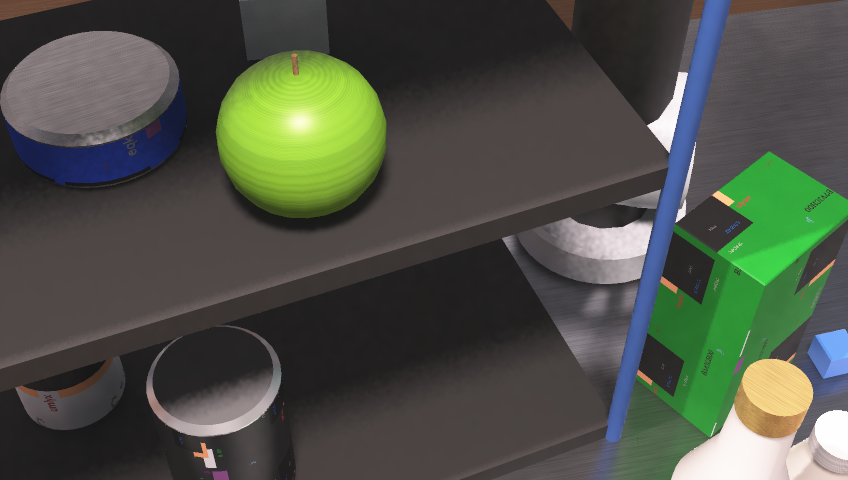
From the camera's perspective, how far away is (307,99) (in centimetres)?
47.8

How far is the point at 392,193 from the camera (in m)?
0.537

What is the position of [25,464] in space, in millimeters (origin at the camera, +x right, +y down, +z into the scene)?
(-250, 141, 701)

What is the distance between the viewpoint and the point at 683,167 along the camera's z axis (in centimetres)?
54.6

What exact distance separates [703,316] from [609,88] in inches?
6.56

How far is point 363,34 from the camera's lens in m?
0.620

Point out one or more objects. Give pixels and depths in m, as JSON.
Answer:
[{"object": "can", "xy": [95, 109], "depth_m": 0.524}, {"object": "box", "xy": [739, 286], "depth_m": 0.635}]

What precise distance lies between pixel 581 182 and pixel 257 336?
211mm

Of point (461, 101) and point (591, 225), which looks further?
point (591, 225)

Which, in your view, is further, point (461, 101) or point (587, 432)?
point (587, 432)

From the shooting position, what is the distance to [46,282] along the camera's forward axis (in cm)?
49.9

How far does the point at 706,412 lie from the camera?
72.2 centimetres

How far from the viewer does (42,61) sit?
0.548 metres

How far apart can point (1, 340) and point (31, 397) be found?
228 millimetres

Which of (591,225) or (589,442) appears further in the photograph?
(591,225)

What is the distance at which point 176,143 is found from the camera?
21.64 inches

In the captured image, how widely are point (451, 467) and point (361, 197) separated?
0.779ft

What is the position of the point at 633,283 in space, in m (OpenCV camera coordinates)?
(0.154, 0.032, 0.823)
